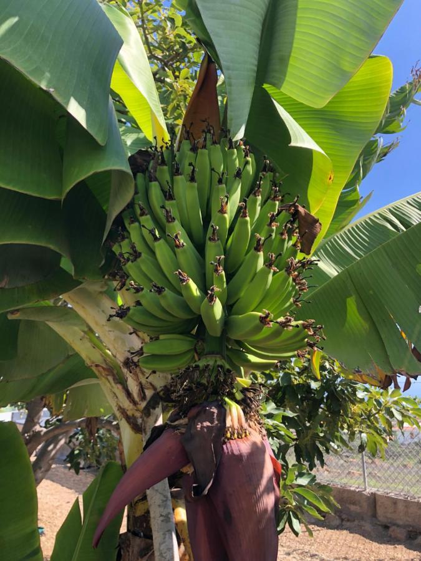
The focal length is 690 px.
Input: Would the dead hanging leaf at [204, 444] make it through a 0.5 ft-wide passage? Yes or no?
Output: yes
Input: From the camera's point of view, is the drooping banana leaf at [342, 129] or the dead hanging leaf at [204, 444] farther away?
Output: the drooping banana leaf
